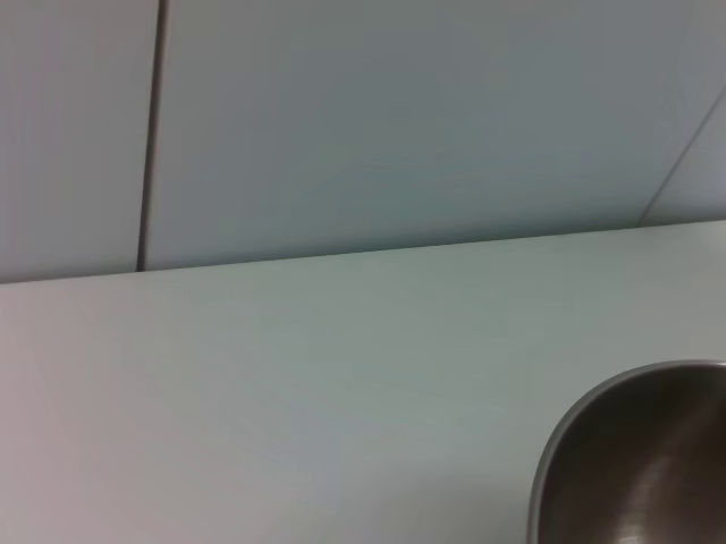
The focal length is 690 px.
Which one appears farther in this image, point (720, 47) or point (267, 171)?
point (720, 47)

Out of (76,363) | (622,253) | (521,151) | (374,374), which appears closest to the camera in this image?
(76,363)

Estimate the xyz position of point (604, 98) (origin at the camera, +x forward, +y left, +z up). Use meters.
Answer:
(0.432, -0.154, 0.110)

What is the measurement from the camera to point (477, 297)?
0.41 metres

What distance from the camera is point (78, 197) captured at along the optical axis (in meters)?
0.32

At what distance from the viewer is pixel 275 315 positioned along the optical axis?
35.7cm

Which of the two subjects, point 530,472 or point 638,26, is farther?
point 638,26

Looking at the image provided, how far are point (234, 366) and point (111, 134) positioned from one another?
0.386 feet

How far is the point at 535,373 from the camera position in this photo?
0.37 meters

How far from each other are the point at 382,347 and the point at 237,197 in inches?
4.28

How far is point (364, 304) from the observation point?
0.38 m

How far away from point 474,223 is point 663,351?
0.14 meters

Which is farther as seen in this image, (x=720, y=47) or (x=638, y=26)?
(x=720, y=47)

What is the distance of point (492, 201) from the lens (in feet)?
1.49

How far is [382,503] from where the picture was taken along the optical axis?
0.940 feet

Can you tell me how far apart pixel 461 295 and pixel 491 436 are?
104 millimetres

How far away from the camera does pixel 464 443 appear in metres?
0.32

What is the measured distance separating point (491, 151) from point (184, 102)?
194 mm

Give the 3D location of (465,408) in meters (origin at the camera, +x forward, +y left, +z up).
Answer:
(0.341, -0.054, -0.066)

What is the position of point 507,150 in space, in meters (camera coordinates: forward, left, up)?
(0.427, -0.094, 0.077)

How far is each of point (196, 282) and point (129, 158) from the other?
0.248 feet

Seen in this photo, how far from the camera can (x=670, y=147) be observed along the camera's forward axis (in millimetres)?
501

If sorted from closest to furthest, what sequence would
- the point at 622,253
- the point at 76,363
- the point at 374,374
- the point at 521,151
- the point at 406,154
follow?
1. the point at 76,363
2. the point at 374,374
3. the point at 406,154
4. the point at 521,151
5. the point at 622,253
